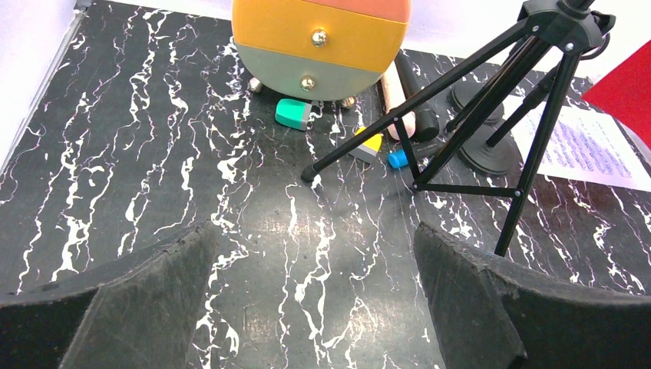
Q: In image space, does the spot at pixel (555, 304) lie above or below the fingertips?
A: below
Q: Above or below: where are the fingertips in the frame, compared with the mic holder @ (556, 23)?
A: below
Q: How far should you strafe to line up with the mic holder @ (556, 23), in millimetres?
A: 199 to the right
